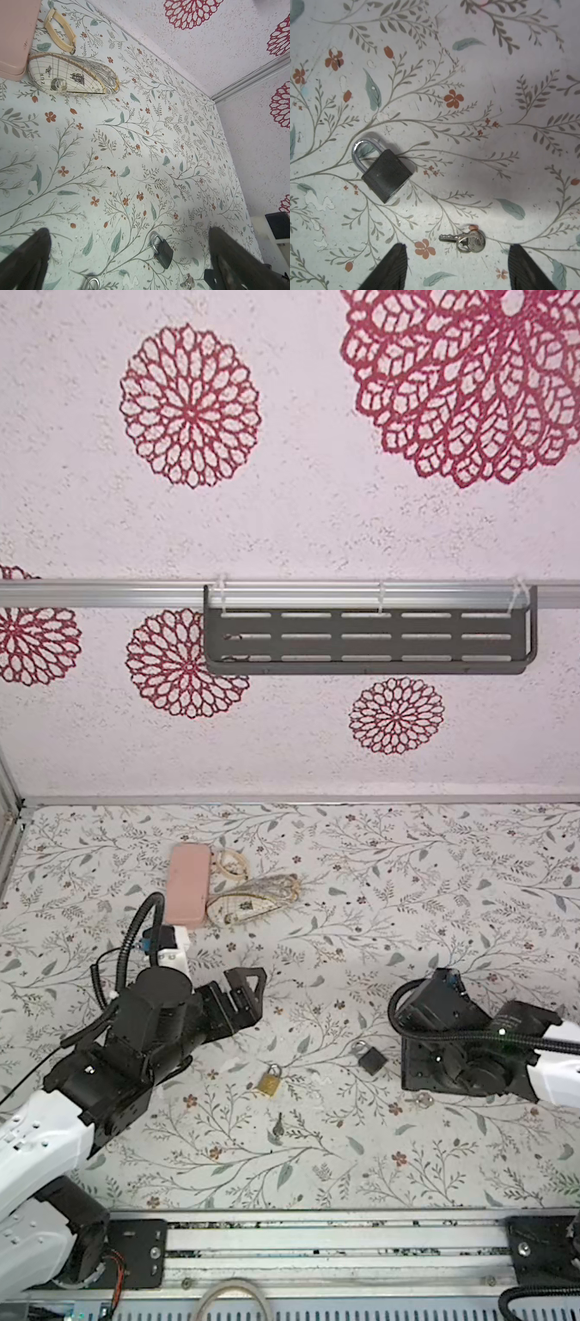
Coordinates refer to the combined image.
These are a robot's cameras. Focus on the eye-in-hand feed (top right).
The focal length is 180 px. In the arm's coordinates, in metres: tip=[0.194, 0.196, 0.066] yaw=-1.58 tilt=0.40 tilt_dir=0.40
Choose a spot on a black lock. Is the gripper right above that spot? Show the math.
Black lock: pixel (384, 175)
Spot straight below the gripper: (467, 210)
Offset right in the picture ≈ -0.064 m
Offset up in the picture ≈ 0.029 m
Picture right, in the arm's axes = (cos(yaw), sin(yaw)) = (cos(-1.58), sin(-1.58)) = (-0.009, -1.000)
Picture up, in the arm's axes = (-sin(yaw), cos(yaw)) = (1.000, -0.009)
Move = offset right * picture right + offset up * picture up = -0.064 * (-0.009, -1.000) + 0.029 * (1.000, -0.009) = (0.030, 0.064) m
Target = tip + move = (0.194, 0.196) + (0.030, 0.064) = (0.224, 0.260) m
Distance to move = sqrt(0.030^2 + 0.064^2) = 0.071 m
Lined up (within 0.02 m)? 0.071 >= 0.02, so no
